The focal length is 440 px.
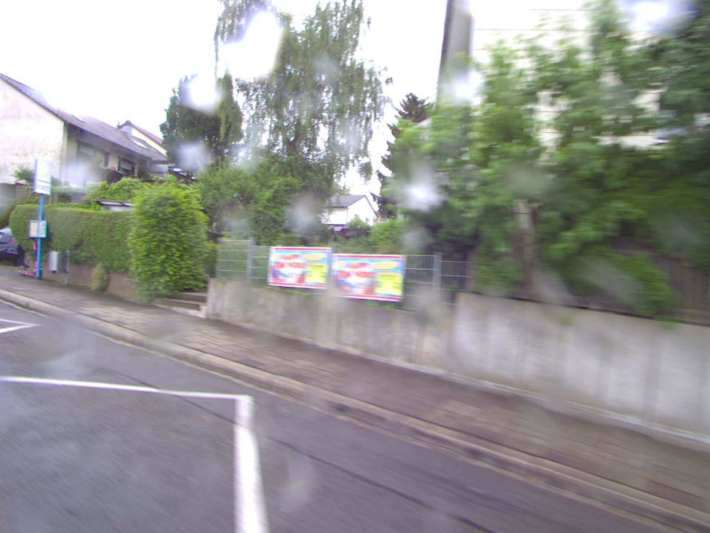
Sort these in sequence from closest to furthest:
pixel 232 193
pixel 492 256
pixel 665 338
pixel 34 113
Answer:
pixel 665 338 < pixel 492 256 < pixel 232 193 < pixel 34 113

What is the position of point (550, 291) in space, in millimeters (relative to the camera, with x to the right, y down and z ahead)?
(2530, 313, 5509)

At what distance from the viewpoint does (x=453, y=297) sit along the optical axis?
632 cm

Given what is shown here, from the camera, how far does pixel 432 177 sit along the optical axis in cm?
638

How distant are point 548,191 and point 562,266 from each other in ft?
4.18

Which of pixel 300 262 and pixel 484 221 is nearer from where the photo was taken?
pixel 484 221

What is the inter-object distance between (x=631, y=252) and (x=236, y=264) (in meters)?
6.99

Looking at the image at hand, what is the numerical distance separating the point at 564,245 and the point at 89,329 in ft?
25.5

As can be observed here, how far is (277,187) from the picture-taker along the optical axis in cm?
1608

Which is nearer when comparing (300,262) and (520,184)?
(520,184)

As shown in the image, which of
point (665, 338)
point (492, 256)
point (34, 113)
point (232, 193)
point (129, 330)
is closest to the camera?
point (665, 338)

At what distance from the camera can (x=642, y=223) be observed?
4828 mm

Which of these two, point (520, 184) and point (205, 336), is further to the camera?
point (205, 336)

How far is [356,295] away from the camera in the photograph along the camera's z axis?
7.31 meters

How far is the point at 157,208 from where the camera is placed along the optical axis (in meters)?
10.5

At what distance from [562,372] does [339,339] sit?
3498 mm

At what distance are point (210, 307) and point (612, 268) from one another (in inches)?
293

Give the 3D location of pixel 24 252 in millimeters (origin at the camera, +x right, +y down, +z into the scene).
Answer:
(-11821, -460, 16519)

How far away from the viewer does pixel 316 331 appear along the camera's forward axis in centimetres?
762

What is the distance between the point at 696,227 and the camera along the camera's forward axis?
4534 mm

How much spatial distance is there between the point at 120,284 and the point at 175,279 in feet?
6.51

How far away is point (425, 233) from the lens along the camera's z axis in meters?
6.58

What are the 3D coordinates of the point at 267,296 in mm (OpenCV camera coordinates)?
(-1636, 551, 8337)
